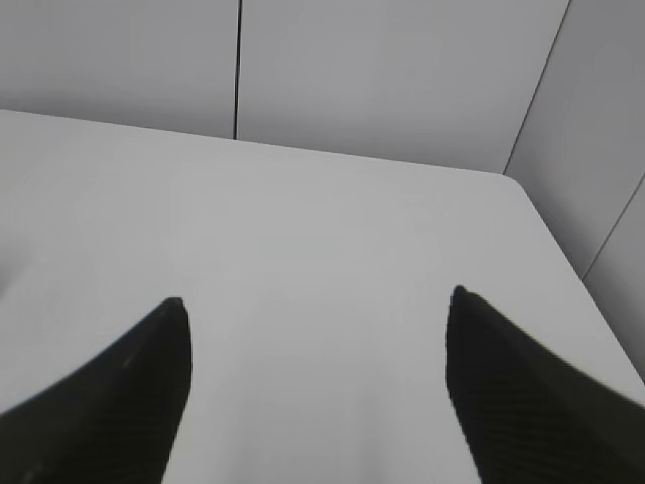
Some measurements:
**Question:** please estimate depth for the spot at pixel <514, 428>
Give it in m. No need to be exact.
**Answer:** It's roughly 0.09 m from the lens.

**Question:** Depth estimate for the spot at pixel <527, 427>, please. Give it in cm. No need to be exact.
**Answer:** Its depth is about 8 cm.

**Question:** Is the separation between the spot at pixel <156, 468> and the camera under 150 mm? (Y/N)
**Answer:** Y

